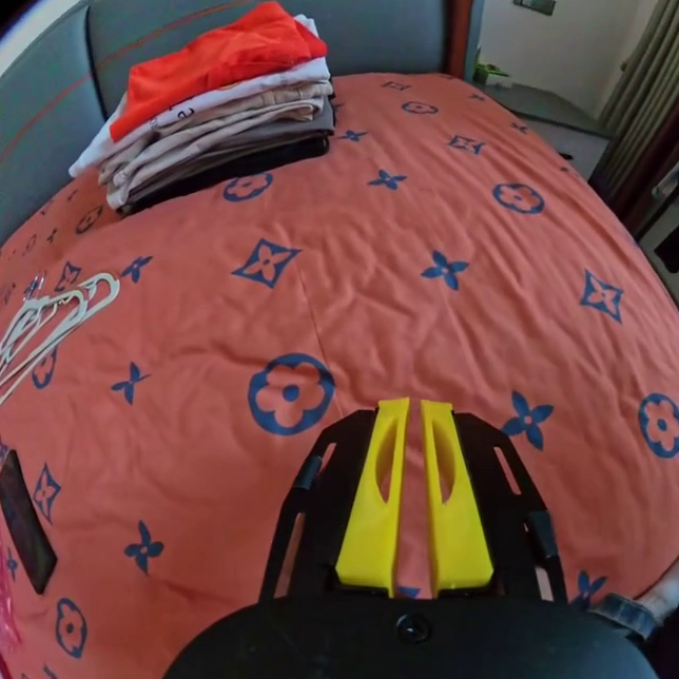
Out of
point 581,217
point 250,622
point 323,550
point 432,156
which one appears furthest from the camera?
point 432,156

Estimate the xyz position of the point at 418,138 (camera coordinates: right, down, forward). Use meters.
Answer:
(0.111, -0.347, 0.436)

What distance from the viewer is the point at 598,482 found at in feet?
0.525

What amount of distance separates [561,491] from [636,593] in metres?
0.174

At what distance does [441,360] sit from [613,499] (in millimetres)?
203

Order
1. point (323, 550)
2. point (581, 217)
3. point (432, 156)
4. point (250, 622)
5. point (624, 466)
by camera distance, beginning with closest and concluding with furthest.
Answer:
1. point (250, 622)
2. point (323, 550)
3. point (624, 466)
4. point (581, 217)
5. point (432, 156)

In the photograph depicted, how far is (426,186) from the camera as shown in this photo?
35.9 cm

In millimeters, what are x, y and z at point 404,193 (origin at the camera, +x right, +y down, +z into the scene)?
(74, -189, 354)

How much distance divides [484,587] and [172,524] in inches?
9.73

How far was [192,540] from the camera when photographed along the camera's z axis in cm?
18.7

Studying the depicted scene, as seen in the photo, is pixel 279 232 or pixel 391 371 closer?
pixel 391 371

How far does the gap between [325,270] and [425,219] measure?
13.2cm

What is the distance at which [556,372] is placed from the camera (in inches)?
8.36

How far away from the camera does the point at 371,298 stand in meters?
0.276

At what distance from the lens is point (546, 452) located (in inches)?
7.15

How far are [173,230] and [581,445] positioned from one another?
539mm

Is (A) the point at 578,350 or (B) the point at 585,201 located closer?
(A) the point at 578,350

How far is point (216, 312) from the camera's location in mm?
296

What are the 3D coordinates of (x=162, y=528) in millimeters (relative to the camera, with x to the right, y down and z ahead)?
(-157, 144, 193)

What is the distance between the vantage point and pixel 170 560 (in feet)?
0.585

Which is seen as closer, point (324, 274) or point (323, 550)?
point (323, 550)

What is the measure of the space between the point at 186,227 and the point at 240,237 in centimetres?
10.6

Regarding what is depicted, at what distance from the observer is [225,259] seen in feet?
1.091
